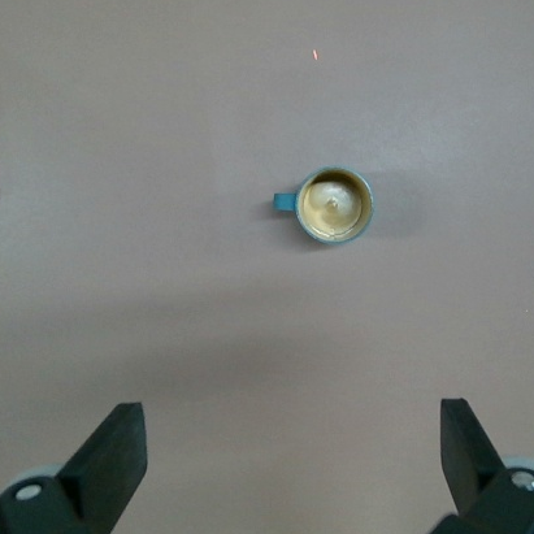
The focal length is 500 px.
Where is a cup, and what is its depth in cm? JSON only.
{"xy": [330, 205], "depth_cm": 62.2}
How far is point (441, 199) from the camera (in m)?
0.628
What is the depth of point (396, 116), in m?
0.621
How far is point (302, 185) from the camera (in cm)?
61.7
